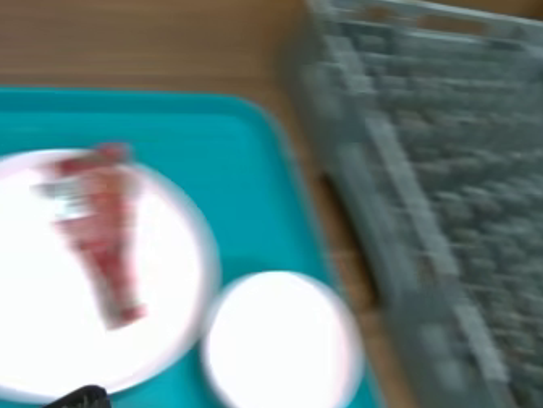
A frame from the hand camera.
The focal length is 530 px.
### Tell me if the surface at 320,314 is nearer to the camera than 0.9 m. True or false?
true

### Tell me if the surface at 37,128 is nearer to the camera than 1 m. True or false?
true

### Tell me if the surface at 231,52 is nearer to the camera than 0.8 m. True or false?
true

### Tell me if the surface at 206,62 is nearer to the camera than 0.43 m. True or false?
false

